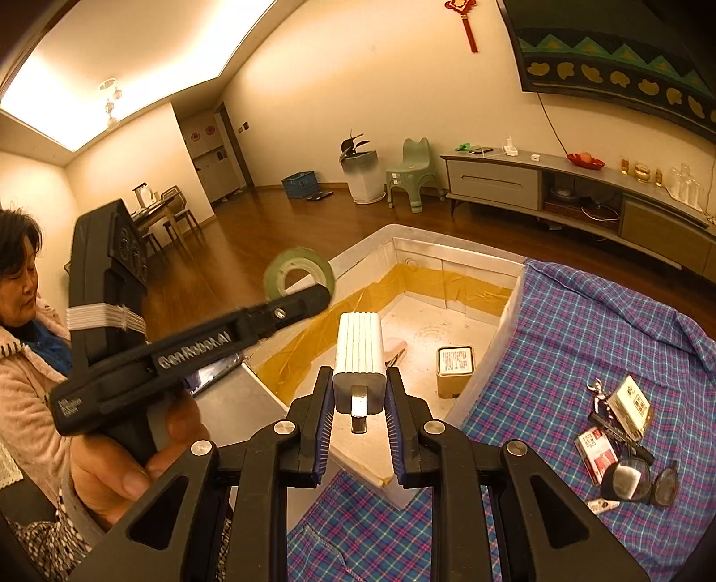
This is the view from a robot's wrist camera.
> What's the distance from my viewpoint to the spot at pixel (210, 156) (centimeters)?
Around 418.2 cm.
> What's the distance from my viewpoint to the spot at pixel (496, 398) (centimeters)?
Around 29.5 cm.
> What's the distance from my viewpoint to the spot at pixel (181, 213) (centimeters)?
Around 318.0 cm.
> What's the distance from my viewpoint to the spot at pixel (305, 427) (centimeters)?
Around 8.1 cm.
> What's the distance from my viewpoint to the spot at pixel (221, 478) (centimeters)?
Around 6.3 cm.
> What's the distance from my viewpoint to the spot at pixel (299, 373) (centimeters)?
Around 37.2 cm.
